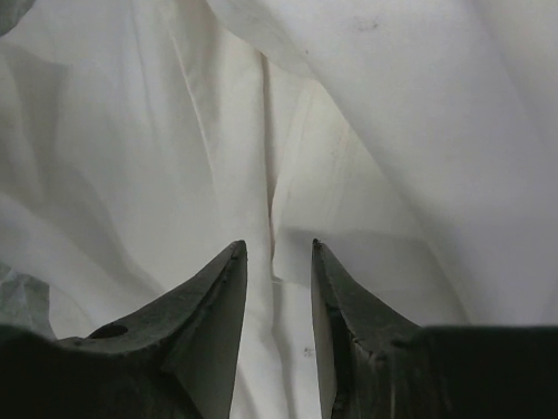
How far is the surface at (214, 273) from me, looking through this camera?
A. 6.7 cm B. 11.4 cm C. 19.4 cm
B.

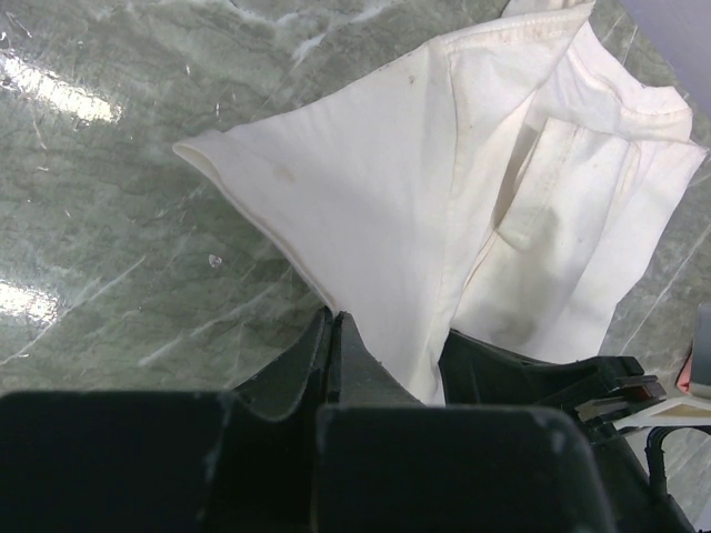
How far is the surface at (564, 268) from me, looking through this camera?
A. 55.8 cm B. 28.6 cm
B.

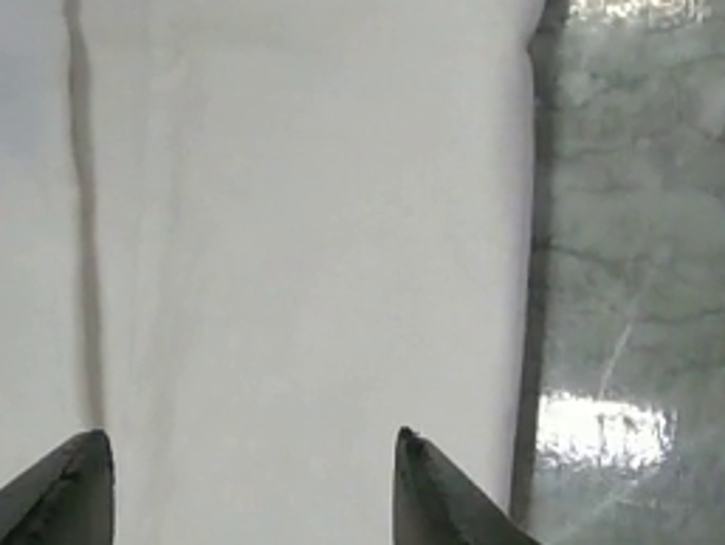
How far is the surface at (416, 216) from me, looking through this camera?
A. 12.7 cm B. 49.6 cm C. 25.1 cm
C.

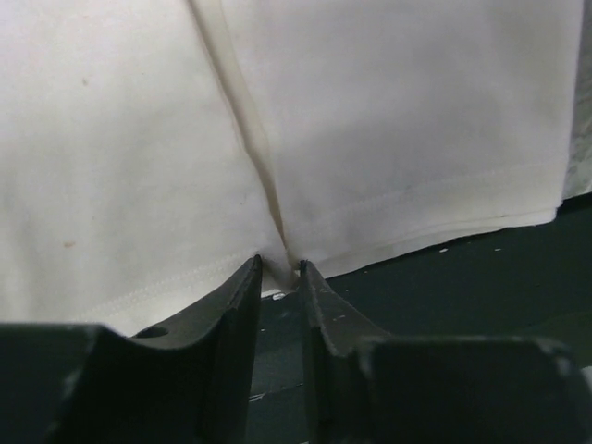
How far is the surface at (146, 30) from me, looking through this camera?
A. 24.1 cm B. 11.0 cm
B.

